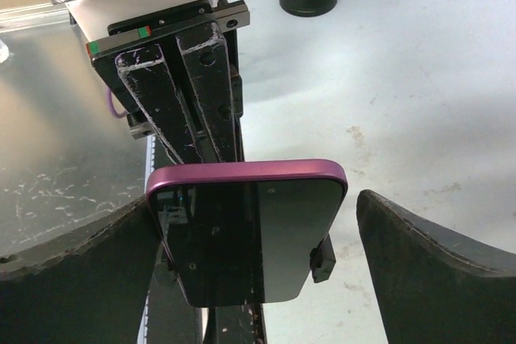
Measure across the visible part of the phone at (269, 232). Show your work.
Actual size ≈ 6.8 cm
Endpoints: (161, 237), (328, 230)
Size in the image = √((328 − 161)² + (237 − 230)²) = 167 px
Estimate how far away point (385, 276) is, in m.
0.114
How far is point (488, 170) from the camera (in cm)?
44.4
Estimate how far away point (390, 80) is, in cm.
53.9
